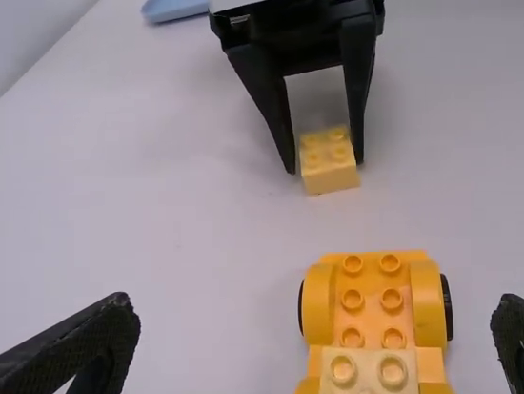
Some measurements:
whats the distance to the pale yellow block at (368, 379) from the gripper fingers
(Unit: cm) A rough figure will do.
4 cm
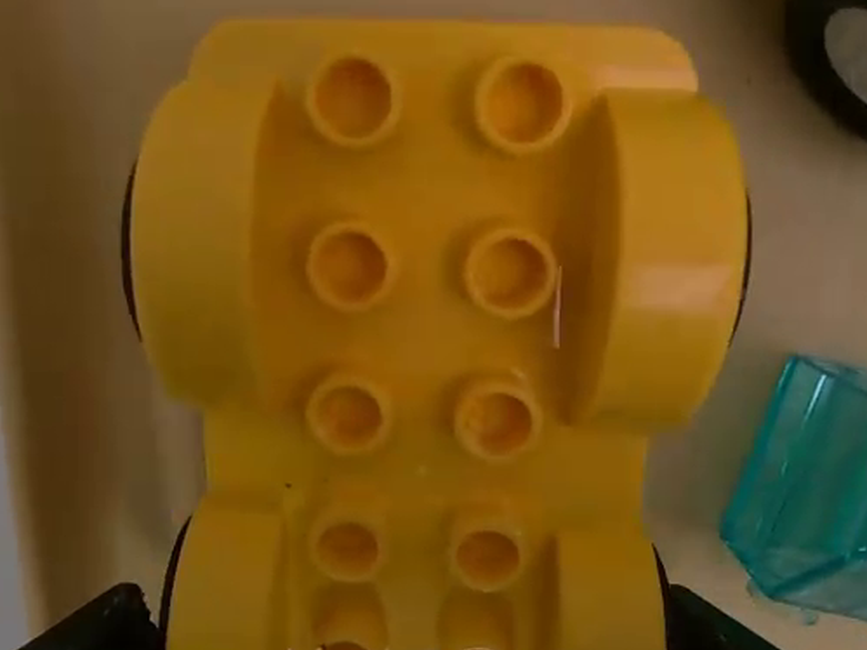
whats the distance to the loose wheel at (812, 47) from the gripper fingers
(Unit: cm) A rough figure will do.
9 cm
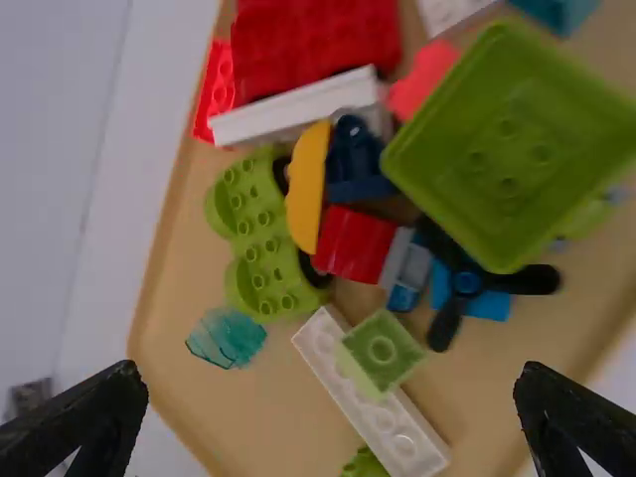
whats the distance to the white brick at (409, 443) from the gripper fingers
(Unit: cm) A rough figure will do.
12 cm
